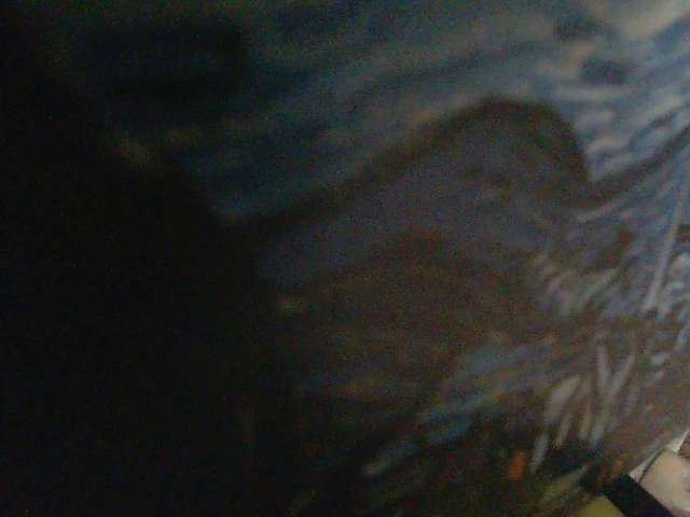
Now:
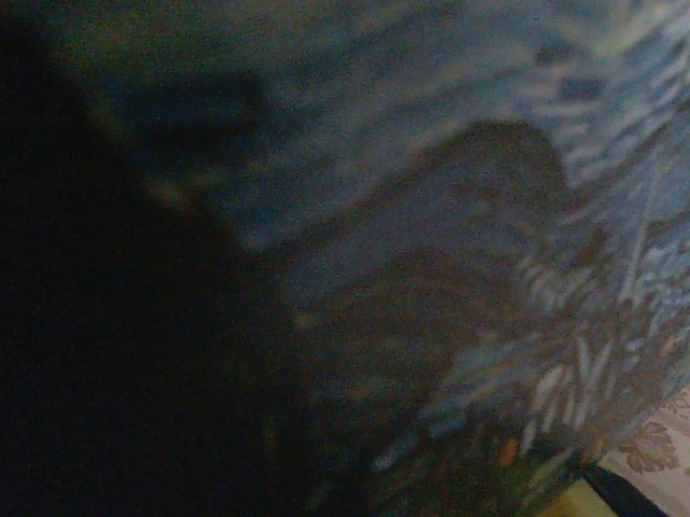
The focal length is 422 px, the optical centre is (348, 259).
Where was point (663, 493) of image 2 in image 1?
out of view
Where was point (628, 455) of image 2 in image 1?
out of view
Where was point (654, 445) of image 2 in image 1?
out of view
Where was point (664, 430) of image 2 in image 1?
out of view
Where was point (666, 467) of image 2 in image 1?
out of view
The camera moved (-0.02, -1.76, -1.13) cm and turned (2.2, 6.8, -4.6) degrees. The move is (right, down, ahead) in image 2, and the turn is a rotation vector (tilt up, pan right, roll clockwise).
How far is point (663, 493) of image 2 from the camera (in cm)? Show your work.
Same point in image 1: out of view, so can't triangulate
Depth ≈ 50.4 cm
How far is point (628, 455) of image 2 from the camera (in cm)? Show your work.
Same point in image 1: out of view, so can't triangulate
Depth ≈ 53.9 cm
